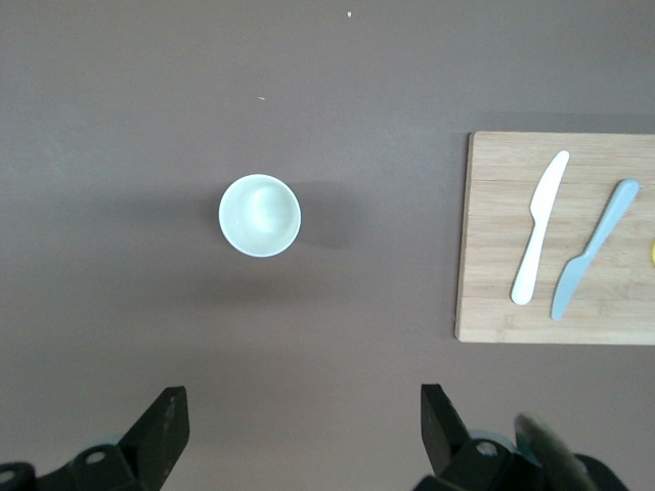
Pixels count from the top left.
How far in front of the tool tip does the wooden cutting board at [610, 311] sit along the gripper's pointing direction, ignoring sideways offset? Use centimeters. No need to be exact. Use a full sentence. Measured along the approach axis, the fingertips are short of the wooden cutting board at [610, 311] by 28 centimeters.
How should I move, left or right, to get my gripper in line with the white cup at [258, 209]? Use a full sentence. Compared with the jaws, the white cup at [258, 209] is off to the left.
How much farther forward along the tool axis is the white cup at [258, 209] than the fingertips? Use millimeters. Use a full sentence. Counting only the direction the gripper points, the white cup at [258, 209] is ahead of the jaw tips by 262 millimeters.
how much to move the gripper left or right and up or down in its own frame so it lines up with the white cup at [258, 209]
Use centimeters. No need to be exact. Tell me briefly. Go 6 centimeters left and 7 centimeters up.
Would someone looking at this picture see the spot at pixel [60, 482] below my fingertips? Yes.
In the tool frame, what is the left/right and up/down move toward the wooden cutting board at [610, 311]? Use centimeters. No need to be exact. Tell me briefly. Go 34 centimeters right and 5 centimeters down.
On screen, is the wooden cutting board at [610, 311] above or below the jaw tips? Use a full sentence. The wooden cutting board at [610, 311] appears above the jaw tips in the photo.
